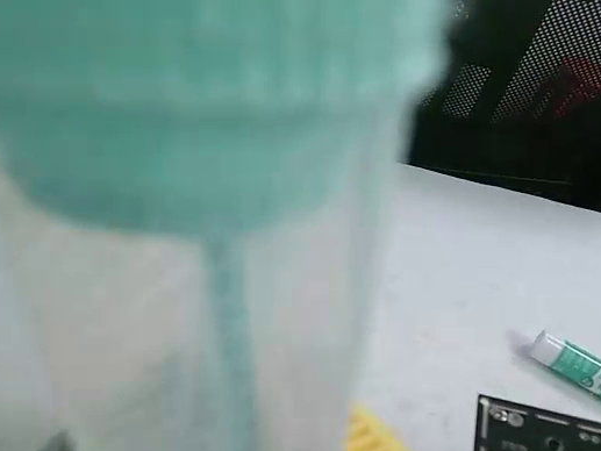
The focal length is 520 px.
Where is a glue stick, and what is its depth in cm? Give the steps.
Pixel: (573, 362)
Opposite edges: (564, 377), (581, 348)
Size in the image = sqrt((581 - 564)^2 + (377 - 348)^2) = 34 px
Actual size ≈ 2.0 cm
Depth = focal length * actual size / size in the image = 520 * 2.0 / 34 = 30.6 cm
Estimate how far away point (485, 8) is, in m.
0.481
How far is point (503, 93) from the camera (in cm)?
53.9
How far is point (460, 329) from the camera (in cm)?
32.5
